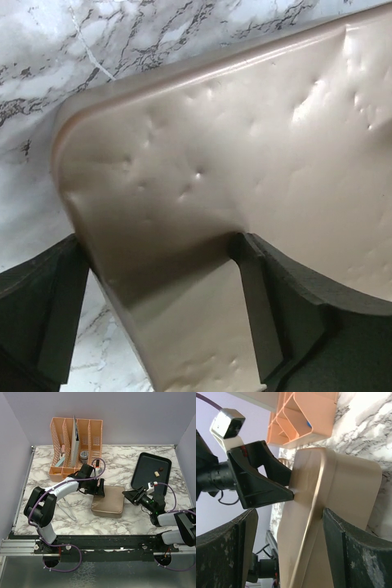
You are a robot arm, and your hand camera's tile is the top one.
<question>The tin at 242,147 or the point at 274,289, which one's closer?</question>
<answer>The point at 274,289, it seems.</answer>
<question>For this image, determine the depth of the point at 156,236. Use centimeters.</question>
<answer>13 cm.</answer>
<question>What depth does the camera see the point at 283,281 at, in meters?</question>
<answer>I'd estimate 0.09 m.</answer>
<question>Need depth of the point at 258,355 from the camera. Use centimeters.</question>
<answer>12 cm, roughly.</answer>
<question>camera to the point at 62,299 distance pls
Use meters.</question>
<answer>Depth: 0.11 m.</answer>
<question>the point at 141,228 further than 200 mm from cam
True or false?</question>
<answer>False.</answer>
